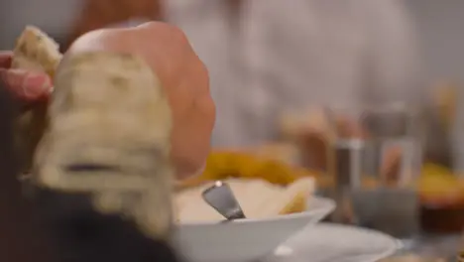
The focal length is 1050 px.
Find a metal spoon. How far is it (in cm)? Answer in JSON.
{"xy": [223, 200], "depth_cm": 76.4}
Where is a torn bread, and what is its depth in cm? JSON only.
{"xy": [110, 139], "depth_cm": 63.2}
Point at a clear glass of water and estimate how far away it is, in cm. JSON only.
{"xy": [376, 165], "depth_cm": 114.9}
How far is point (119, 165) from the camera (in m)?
0.632
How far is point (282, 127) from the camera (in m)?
1.554
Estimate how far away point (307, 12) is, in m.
1.567
